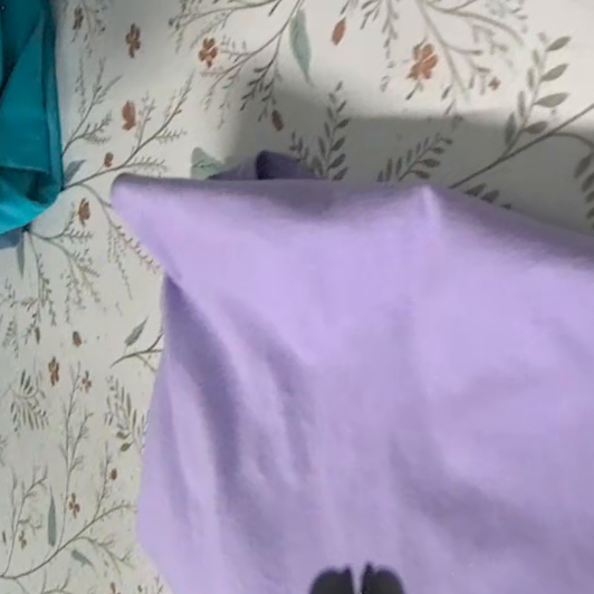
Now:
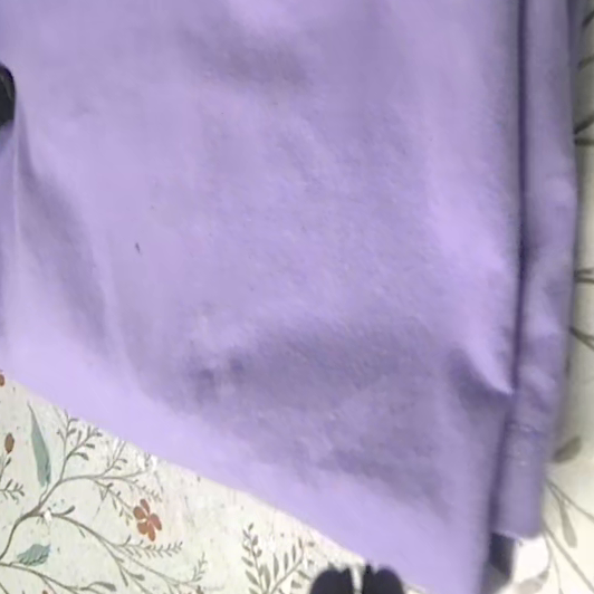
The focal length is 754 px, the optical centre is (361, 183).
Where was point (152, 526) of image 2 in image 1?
out of view
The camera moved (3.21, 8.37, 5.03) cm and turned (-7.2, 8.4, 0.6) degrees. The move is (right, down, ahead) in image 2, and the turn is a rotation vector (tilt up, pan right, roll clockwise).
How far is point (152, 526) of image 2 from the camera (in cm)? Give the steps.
In image 1: out of view, so can't triangulate
Depth by eye ≈ 26.9 cm
